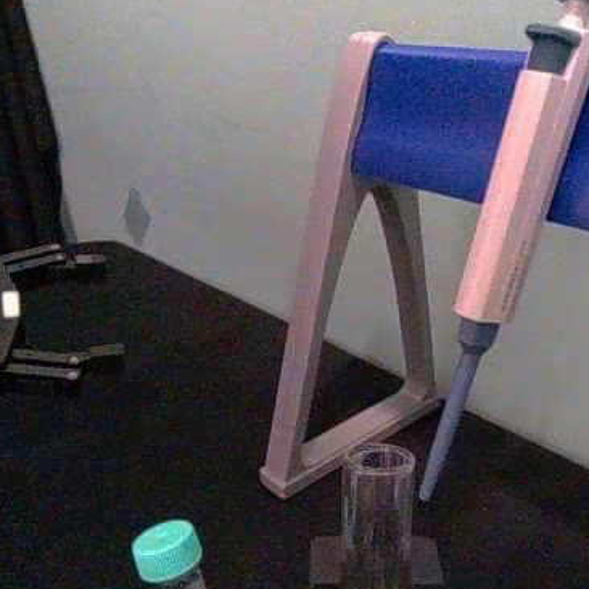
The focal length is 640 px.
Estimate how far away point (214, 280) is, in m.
0.72
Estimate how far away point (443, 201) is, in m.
0.47
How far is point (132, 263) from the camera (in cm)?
78.5
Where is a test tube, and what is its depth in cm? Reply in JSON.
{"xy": [377, 480], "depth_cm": 13.8}
